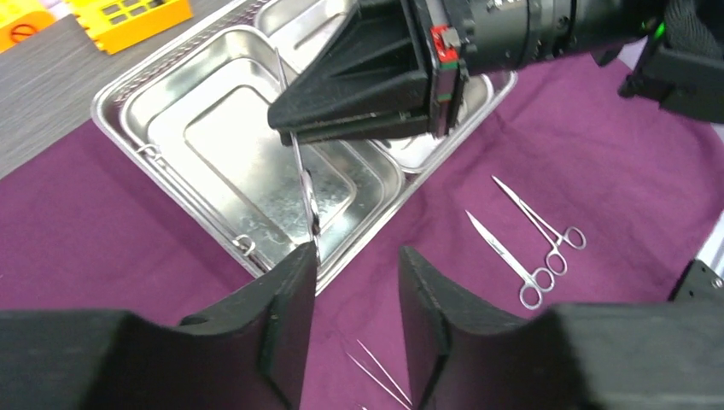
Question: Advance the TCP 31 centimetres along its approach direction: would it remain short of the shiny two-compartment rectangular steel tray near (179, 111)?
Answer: No.

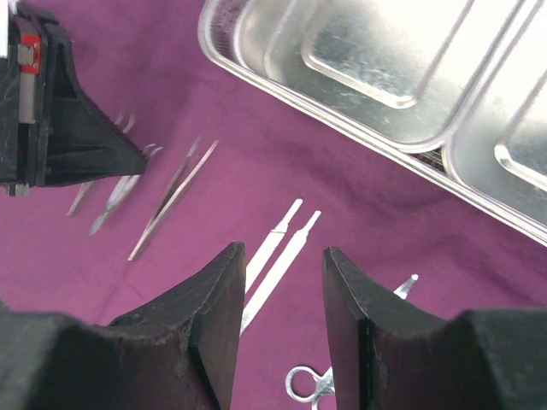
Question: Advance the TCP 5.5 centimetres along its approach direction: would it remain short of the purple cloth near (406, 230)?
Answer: Yes.

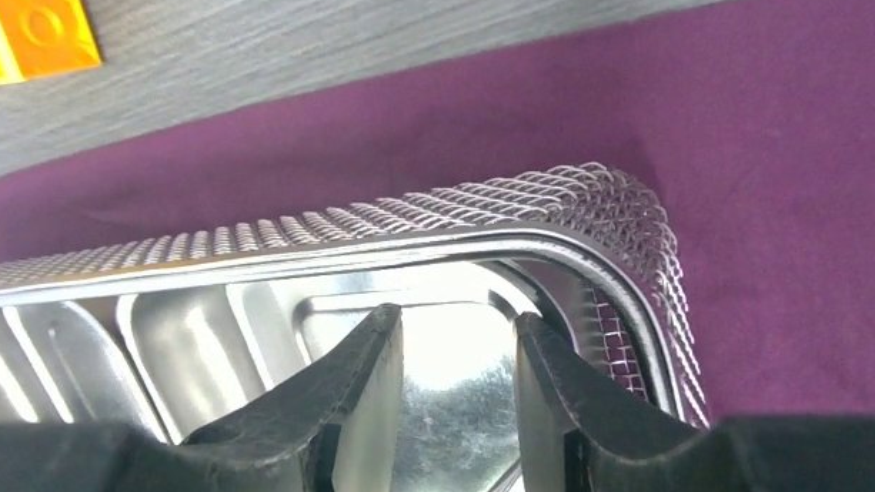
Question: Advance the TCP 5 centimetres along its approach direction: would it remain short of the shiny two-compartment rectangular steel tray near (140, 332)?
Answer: No.

